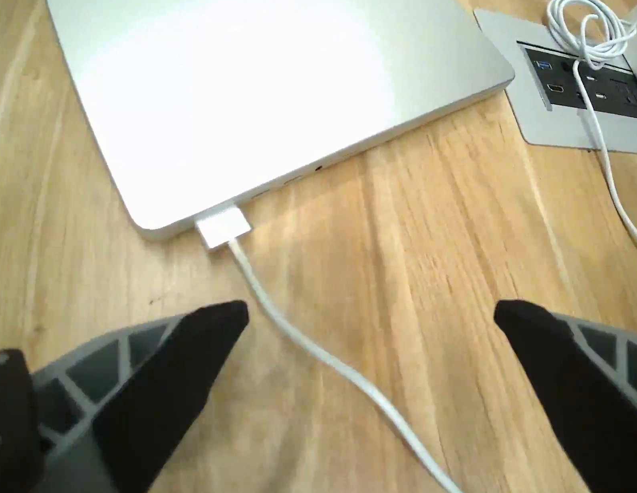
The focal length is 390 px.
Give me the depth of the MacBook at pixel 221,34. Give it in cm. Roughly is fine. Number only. 17
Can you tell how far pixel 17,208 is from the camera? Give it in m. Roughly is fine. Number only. 0.14
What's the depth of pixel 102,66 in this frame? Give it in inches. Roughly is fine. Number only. 6
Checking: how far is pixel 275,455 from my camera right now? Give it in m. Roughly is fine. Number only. 0.14
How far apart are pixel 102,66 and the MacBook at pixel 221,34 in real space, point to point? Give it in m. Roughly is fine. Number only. 0.05
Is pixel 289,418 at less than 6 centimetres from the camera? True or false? false
